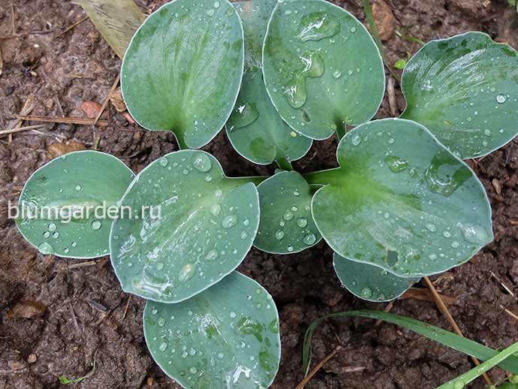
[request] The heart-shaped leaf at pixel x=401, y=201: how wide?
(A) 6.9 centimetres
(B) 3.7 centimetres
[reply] (A) 6.9 centimetres
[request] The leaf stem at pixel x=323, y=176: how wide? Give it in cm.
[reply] 0.6 centimetres.
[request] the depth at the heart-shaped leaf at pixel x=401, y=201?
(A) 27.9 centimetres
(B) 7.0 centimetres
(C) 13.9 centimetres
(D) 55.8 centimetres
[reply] (A) 27.9 centimetres
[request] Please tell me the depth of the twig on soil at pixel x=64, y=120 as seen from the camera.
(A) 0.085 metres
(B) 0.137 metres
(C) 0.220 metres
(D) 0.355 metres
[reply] (D) 0.355 metres
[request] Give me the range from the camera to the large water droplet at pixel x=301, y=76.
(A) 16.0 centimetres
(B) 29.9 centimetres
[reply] (B) 29.9 centimetres
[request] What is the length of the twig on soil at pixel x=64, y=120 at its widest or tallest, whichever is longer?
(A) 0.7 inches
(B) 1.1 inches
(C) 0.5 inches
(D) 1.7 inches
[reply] (D) 1.7 inches
